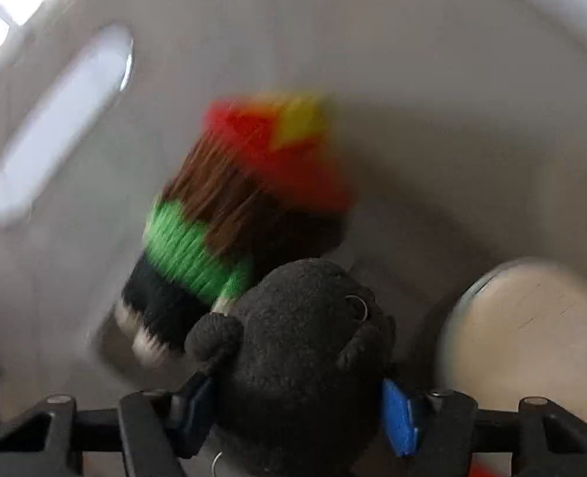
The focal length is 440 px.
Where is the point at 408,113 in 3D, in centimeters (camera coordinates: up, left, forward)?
(7.7, -7.0, 25.2)

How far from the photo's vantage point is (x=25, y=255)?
251mm

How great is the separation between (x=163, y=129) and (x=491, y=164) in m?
0.203

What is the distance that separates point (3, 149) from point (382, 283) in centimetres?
28.3

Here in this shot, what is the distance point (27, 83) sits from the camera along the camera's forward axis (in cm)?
27.8

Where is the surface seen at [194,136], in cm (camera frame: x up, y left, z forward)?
(6.3, 6.0, 25.7)

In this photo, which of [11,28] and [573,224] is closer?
[573,224]

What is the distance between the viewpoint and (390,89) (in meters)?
0.256

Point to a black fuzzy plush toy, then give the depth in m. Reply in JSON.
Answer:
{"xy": [294, 373], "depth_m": 0.111}

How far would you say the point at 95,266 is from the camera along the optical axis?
0.246 meters

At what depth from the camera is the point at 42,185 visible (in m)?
0.260

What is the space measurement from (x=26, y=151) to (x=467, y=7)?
332 millimetres

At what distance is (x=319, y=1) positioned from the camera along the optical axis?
0.890 ft

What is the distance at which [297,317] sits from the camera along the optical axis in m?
0.119

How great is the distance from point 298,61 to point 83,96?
0.150 metres

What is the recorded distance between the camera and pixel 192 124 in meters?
0.259

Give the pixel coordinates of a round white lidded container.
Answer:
(539, 344)

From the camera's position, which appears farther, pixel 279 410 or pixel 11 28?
pixel 11 28

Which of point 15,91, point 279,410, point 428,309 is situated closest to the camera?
point 279,410
